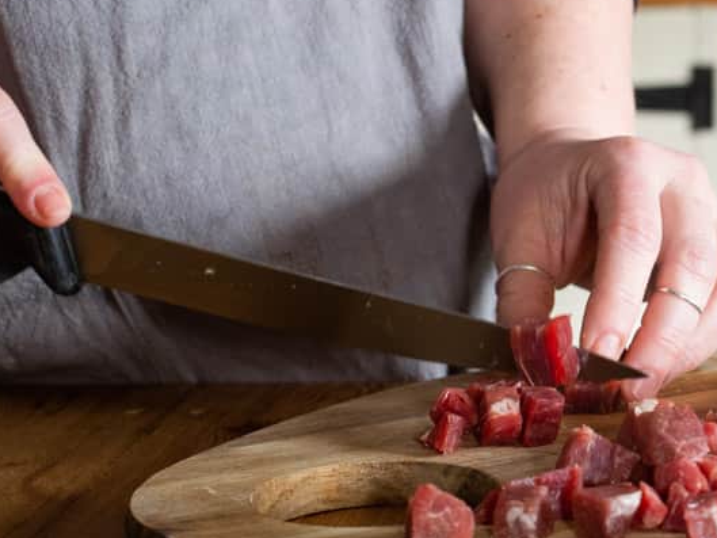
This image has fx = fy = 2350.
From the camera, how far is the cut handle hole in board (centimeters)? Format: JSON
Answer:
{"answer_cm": 88.1}
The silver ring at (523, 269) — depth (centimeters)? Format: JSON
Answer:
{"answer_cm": 95.8}
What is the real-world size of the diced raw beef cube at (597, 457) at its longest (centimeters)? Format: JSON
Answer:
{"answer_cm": 2.6}
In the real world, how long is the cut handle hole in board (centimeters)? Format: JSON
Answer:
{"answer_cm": 9.2}
